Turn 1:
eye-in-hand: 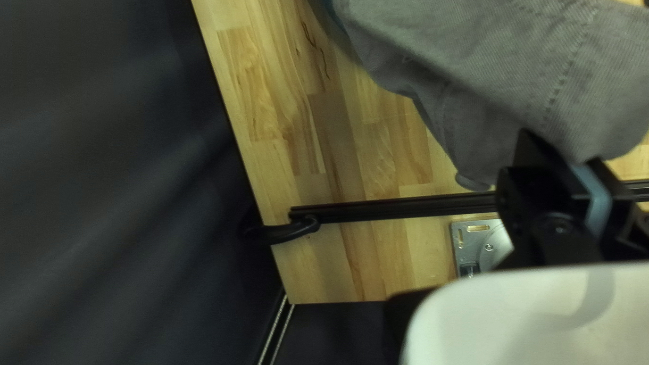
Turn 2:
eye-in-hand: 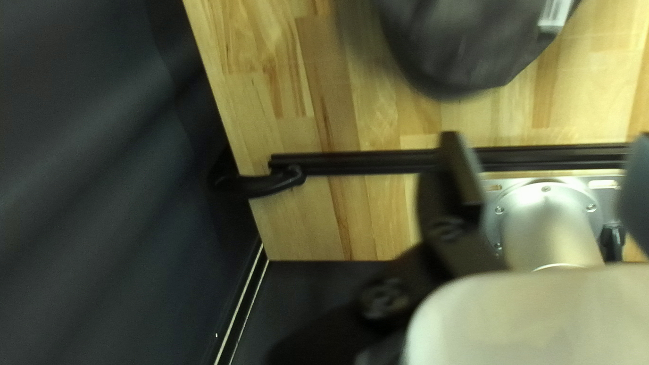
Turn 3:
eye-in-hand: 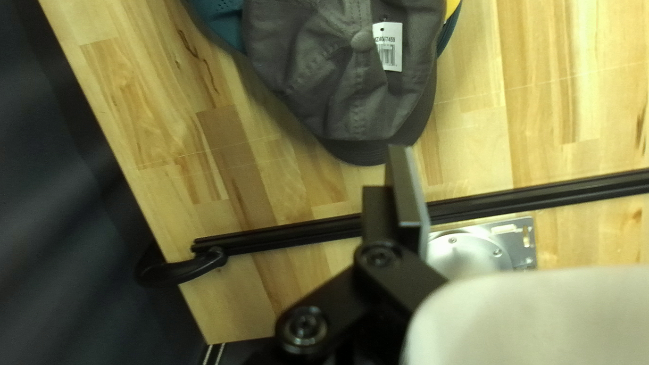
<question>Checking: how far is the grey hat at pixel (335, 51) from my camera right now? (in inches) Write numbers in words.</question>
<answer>fourteen inches</answer>
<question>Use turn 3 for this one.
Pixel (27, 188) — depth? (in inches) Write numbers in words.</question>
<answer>twenty-two inches</answer>
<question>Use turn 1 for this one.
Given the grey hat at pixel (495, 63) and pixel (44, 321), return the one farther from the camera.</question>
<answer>pixel (44, 321)</answer>
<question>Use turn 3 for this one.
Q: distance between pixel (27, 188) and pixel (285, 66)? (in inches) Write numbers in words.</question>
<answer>fourteen inches</answer>
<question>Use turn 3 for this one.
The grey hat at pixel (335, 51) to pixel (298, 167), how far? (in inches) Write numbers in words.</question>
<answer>eight inches</answer>
